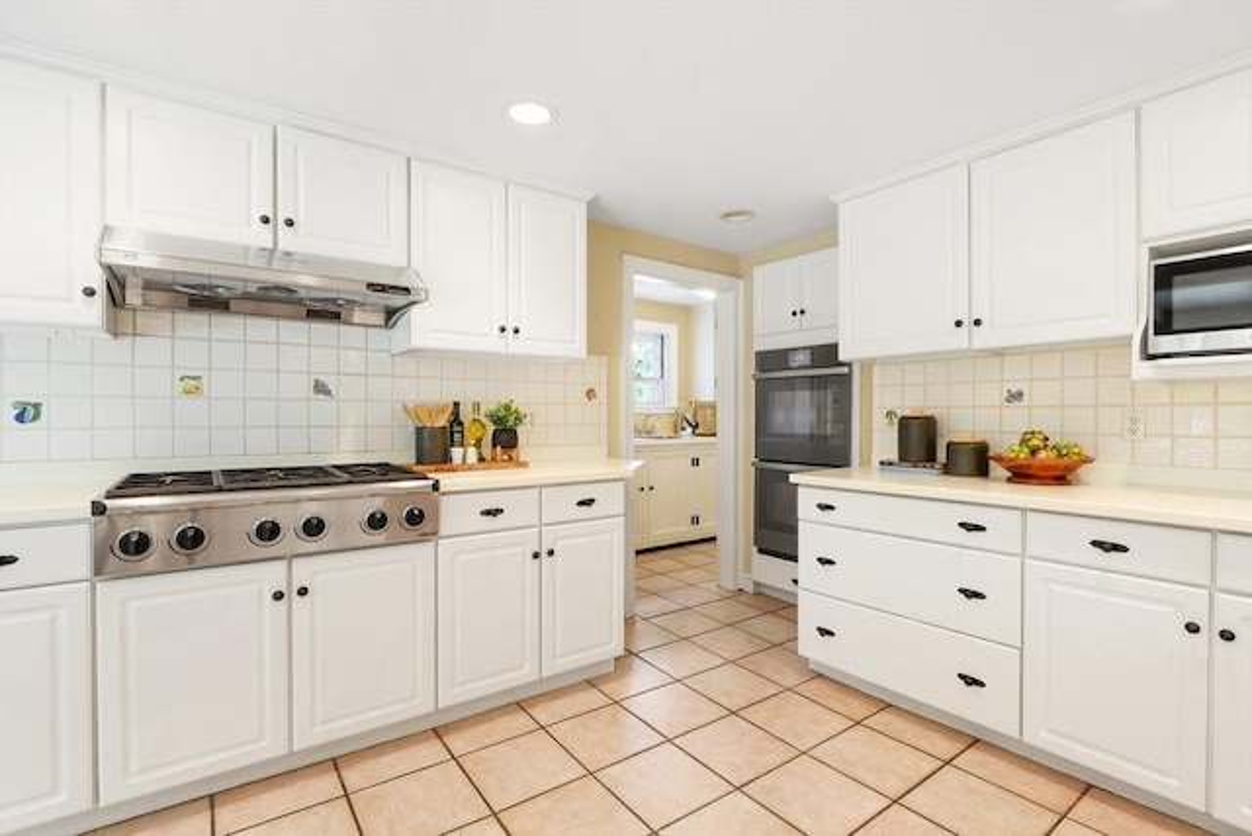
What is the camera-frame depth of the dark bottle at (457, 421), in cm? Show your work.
Edge pixels: (456, 400), (456, 446)
Physical size across the line of sight ≈ 20.5 cm
Apparent size = 446 − 400 = 46 px
Focal length ≈ 590 px
Depth = focal length × physical size / apparent size = 590 × 20.5 / 46 = 262.9 cm
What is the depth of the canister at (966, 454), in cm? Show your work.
Edge pixels: (945, 456), (990, 456)
Physical size across the line of sight ≈ 19.3 cm
Apparent size = 990 − 945 = 45 px
Depth = focal length × physical size / apparent size = 590 × 19.3 / 45 = 253.0 cm
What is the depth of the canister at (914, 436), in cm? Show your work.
Edge pixels: (917, 413), (917, 465)
Physical size across the line of sight ≈ 24.6 cm
Apparent size = 465 − 413 = 52 px
Depth = focal length × physical size / apparent size = 590 × 24.6 / 52 = 279.1 cm
